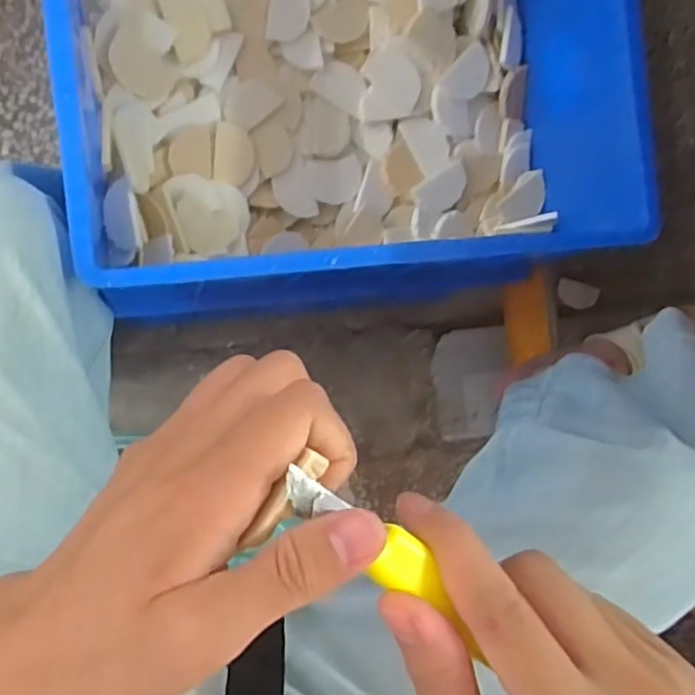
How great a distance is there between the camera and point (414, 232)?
75.2 cm

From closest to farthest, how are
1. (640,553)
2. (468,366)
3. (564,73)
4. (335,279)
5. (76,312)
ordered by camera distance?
(640,553), (76,312), (564,73), (335,279), (468,366)

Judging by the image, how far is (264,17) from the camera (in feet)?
2.34

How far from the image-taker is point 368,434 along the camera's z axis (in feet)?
3.26

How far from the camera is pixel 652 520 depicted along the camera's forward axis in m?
0.41

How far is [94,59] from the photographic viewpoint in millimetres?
642

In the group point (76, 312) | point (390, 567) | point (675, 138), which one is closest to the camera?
point (390, 567)

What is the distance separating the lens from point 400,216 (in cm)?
75.1

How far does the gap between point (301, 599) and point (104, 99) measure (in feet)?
1.99

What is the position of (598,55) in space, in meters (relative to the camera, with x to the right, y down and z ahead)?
(0.239, -0.280, 0.694)

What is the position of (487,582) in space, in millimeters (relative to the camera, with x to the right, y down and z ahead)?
(38, 66, 191)

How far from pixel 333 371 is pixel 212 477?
31.84 inches

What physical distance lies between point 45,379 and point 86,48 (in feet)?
1.17

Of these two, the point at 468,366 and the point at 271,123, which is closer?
the point at 271,123

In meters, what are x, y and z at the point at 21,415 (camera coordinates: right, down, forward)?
(-0.221, 0.046, 0.439)

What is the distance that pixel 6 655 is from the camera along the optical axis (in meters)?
0.18

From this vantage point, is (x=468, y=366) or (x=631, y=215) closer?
(x=631, y=215)

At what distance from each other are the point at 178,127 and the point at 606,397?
47.2 centimetres

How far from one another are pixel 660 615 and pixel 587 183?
0.45 metres

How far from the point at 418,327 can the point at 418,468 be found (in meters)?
0.21

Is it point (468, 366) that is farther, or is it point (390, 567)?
point (468, 366)

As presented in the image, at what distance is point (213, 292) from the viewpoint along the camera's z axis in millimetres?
747

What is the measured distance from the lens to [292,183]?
719mm
